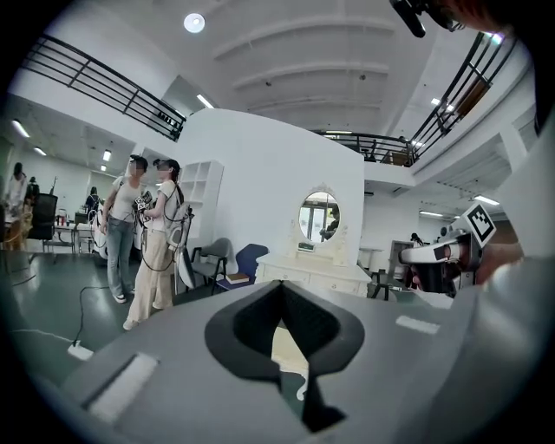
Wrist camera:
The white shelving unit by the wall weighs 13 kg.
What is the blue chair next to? The blue chair is next to a grey chair and the white dressing table.
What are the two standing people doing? They seem to be standing together handling some equipment with cables.
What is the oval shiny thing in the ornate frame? It is a mirror.
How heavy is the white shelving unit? The white shelving unit weighs 13 kg.
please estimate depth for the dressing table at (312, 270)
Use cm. Measured from the camera, the dressing table at (312, 270) is 97 centimeters away.
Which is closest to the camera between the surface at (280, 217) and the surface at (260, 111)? The surface at (280, 217) and the surface at (260, 111) differ in depth, and the closer of them is the surface at (280, 217).
